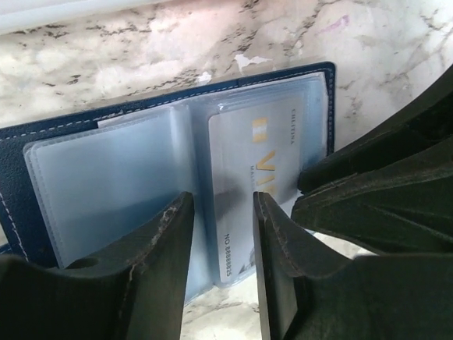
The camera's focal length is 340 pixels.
Should a rope on the card holder located at <85, 170> be pulled rightwards to centre it in the frame?
1) yes
2) no
Answer: 1
Which side edge, right or left, could the card holder located at <85, 170> reach with the shorter sideways trip?
1) left
2) right
Answer: 1
